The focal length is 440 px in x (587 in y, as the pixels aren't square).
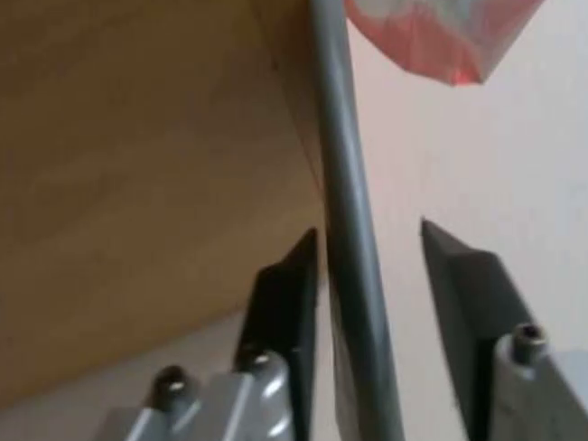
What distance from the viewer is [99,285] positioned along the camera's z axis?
21.7 cm

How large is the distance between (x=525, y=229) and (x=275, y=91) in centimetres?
24.7

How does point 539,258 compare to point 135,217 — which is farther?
point 539,258

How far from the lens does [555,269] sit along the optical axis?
29.1cm

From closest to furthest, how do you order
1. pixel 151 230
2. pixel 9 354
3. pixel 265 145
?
1. pixel 265 145
2. pixel 151 230
3. pixel 9 354

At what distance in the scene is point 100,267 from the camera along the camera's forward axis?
20.3cm

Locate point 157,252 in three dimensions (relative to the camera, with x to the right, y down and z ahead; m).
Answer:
(-0.061, 0.011, 0.204)

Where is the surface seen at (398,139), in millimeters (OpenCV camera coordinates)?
(81, -47, 332)

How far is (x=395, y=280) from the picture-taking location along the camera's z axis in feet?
1.026

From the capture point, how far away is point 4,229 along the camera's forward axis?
0.158 metres

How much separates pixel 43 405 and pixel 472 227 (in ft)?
1.086

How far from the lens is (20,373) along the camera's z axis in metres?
0.292

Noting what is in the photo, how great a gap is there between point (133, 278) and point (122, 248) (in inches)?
1.24

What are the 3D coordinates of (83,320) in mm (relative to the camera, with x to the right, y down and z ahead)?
(-112, 40, 247)

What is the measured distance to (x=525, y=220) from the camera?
302mm

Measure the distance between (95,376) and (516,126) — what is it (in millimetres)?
345

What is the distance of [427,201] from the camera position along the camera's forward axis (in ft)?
1.044

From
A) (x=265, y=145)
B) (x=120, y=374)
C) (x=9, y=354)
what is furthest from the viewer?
(x=120, y=374)

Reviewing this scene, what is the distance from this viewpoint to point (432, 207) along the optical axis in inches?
12.48

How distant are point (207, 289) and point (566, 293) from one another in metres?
0.241

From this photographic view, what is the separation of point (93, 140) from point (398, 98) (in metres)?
0.256

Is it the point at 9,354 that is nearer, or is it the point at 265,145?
the point at 265,145

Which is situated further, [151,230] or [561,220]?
[561,220]
